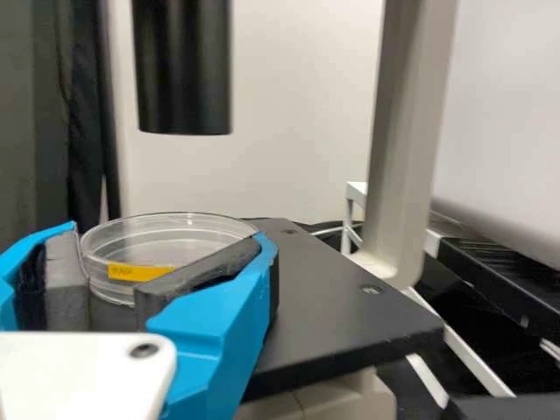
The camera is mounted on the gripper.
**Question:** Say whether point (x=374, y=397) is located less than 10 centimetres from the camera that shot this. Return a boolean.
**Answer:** false

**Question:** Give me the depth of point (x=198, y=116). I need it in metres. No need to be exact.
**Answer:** Roughly 0.17 metres from the viewpoint.

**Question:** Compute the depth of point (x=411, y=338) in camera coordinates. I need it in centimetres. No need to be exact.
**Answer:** Somewhere near 17 centimetres.

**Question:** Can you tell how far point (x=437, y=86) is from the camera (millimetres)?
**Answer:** 230 millimetres or so.

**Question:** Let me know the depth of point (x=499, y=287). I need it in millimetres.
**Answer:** Point (x=499, y=287) sits about 272 millimetres away.

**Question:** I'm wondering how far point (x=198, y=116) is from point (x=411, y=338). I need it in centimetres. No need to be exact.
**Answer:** Approximately 13 centimetres.

